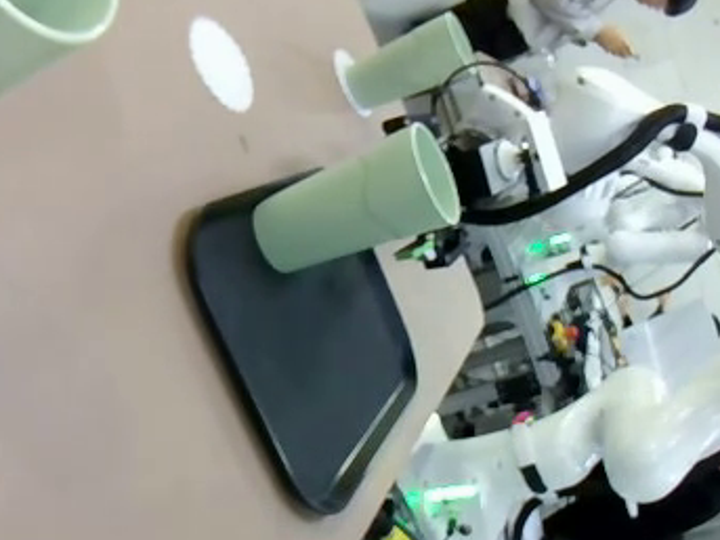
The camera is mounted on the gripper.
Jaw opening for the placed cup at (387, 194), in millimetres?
71 mm.
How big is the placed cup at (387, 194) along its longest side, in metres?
0.169 m.
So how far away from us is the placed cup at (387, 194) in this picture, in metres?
0.569 m.
